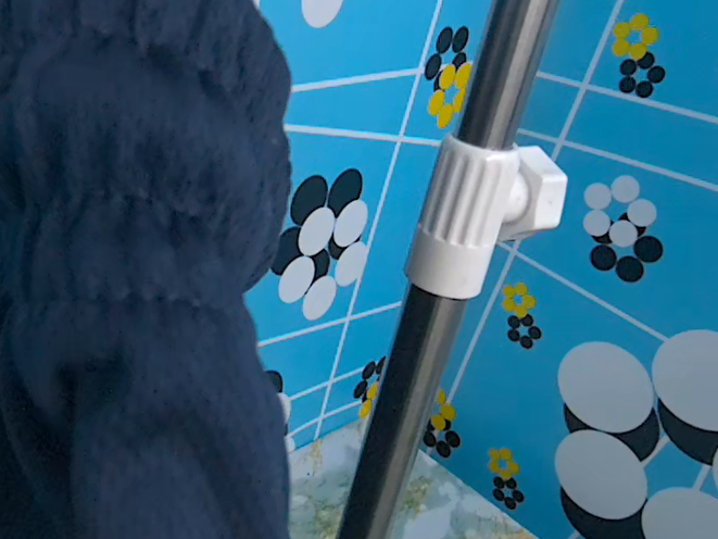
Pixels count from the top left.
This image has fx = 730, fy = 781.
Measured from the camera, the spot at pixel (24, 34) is 3.1in away.
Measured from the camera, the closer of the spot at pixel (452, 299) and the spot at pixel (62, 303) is the spot at pixel (62, 303).
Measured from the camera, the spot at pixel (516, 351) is 30.9in away.
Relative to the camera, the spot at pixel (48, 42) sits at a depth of 3.1in.
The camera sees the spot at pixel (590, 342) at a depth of 29.1in.
